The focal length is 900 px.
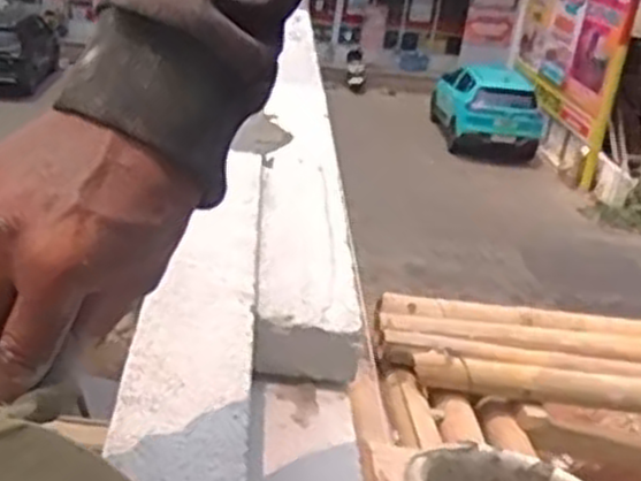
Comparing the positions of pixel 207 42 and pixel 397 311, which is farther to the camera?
pixel 397 311

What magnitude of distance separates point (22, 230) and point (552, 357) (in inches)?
61.44

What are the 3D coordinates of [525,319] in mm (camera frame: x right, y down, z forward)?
(398, 162, 1891)

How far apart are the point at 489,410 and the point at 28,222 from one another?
146.1 centimetres

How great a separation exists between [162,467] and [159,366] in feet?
0.297

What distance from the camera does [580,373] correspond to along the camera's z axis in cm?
171.8

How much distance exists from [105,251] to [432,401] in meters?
1.393

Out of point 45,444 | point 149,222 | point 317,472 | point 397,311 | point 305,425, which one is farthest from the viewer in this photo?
point 397,311

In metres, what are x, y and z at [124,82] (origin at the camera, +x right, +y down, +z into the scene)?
(-0.073, -0.059, 0.333)

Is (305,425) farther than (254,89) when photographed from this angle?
Yes

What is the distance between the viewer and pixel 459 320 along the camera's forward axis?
1.851m

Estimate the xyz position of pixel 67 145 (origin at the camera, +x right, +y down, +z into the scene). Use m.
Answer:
(-0.096, -0.036, 0.333)

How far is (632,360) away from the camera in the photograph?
5.846ft

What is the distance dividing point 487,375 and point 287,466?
4.004 feet

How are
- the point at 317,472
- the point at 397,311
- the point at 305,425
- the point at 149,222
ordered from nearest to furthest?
the point at 149,222 < the point at 317,472 < the point at 305,425 < the point at 397,311

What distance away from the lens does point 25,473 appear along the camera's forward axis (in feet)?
1.001

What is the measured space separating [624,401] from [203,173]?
4.985ft

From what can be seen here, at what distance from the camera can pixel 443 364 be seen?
66.85 inches

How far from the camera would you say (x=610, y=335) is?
1.885 meters

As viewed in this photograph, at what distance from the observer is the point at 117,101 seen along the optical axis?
33.4cm

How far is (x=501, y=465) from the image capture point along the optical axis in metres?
1.231

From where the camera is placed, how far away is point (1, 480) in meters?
0.307

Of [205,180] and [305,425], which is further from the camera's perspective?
[305,425]
